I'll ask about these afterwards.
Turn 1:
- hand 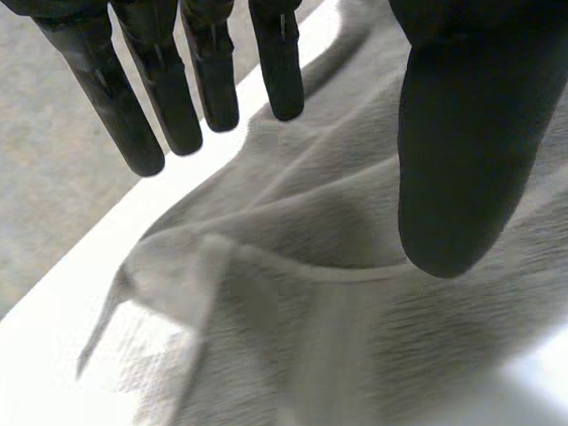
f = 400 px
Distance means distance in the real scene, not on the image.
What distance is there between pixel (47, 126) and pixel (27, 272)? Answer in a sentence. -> I'd say 9.1 inches.
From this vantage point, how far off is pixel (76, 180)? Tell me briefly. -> Roughly 24.2 inches from the viewpoint.
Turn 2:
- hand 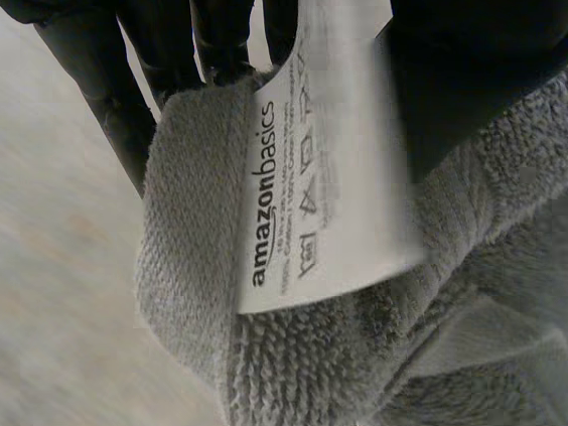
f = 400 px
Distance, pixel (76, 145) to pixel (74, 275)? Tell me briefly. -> Straight line: 7.8 inches.
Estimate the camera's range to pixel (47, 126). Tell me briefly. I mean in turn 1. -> Approximately 22.8 inches.
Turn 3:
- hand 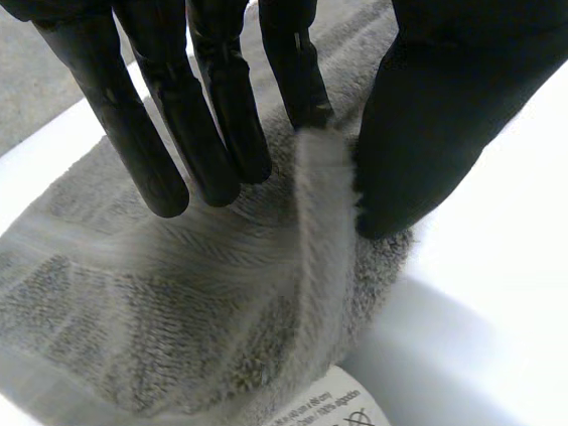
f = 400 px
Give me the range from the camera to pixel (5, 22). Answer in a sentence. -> It's 21.1 inches away.
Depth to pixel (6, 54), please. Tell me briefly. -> Approximately 21.5 inches.
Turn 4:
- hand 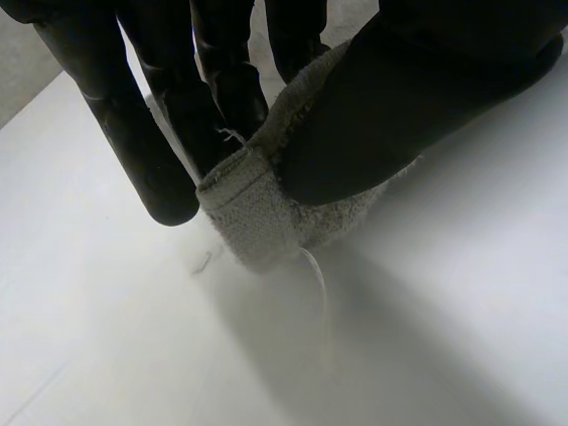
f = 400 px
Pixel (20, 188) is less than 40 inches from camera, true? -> Yes.
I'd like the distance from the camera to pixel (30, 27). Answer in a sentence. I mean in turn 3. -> Its depth is about 21.9 inches.
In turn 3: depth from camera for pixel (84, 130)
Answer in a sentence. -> Pixel (84, 130) sits about 20.7 inches away.
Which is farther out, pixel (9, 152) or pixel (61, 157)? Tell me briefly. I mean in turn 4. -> Pixel (9, 152), I'd say.
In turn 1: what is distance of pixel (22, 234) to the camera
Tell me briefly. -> Maybe 23.5 inches.
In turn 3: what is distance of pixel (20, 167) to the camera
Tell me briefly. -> 20.4 inches from the camera.
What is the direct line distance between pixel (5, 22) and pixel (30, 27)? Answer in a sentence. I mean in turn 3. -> It comes to 1.2 inches.
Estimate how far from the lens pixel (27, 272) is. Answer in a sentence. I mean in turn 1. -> It's roughly 24.1 inches from the lens.
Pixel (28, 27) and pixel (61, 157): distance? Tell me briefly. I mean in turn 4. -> Close to 10.3 inches.
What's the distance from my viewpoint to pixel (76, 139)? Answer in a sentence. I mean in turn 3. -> The camera is 20.2 inches from pixel (76, 139).
